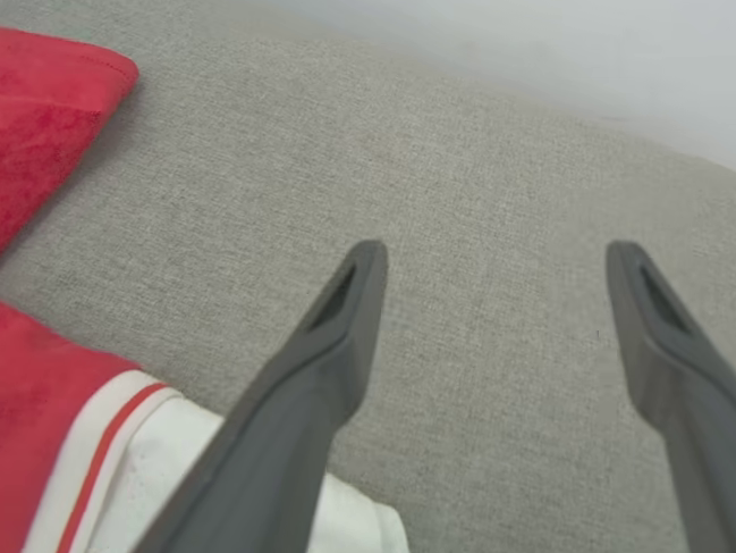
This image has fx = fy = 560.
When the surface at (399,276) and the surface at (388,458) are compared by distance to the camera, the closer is the surface at (388,458).
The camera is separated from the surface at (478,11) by 53cm.
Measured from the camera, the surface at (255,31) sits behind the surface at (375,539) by 19cm.
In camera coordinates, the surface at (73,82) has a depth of 30cm.
